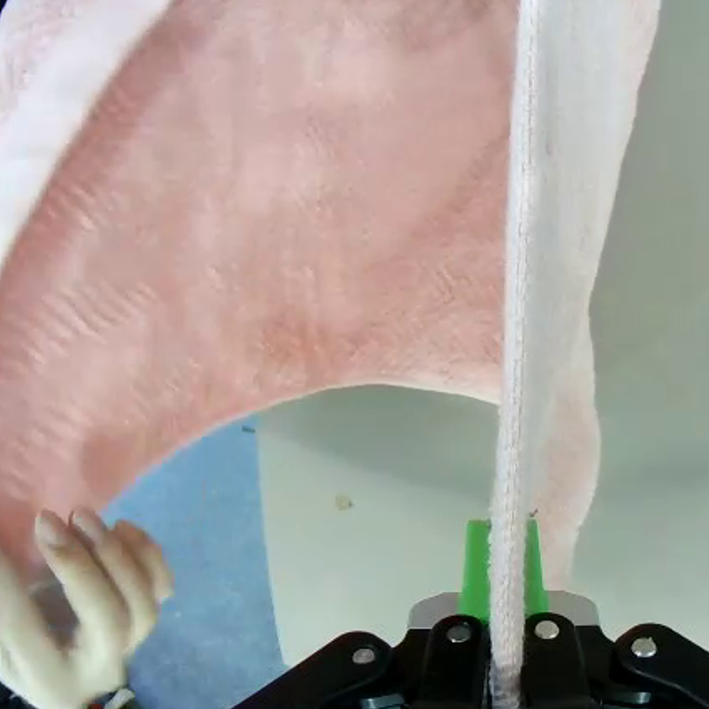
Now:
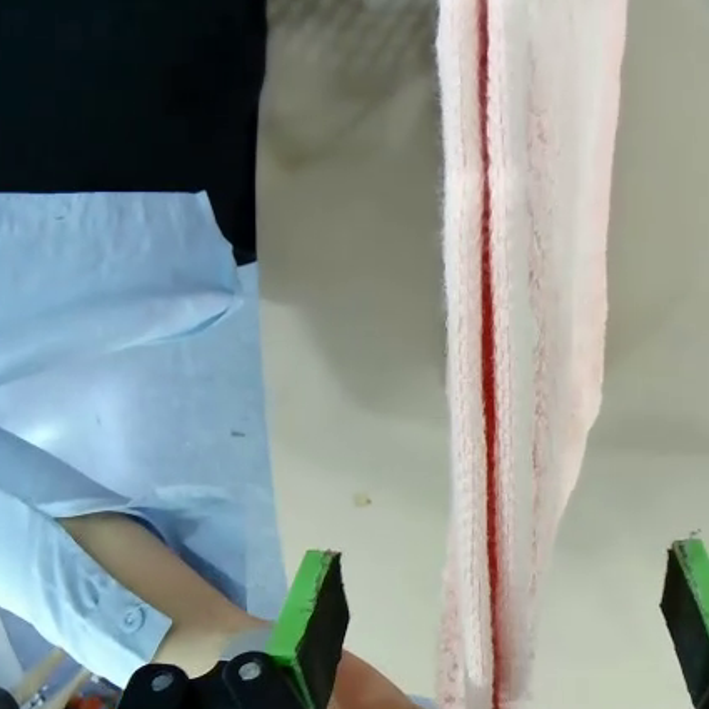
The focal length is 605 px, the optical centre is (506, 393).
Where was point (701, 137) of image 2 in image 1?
[695, 157]
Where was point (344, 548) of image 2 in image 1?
[327, 549]
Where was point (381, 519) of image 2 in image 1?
[363, 524]
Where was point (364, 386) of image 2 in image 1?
[352, 391]
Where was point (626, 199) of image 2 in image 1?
[617, 217]
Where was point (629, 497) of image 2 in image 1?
[609, 518]
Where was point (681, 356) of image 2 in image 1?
[666, 378]
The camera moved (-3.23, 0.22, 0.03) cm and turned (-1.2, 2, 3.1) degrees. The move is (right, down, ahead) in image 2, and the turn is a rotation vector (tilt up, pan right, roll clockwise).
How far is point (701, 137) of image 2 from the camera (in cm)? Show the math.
Same point in image 1: (695, 157)
Lens distortion: too large to triangulate
Estimated depth ≈ 43.2 cm
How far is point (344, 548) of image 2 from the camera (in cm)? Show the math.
Same point in image 1: (327, 549)
Lens distortion: too large to triangulate
Estimated depth ≈ 59.8 cm
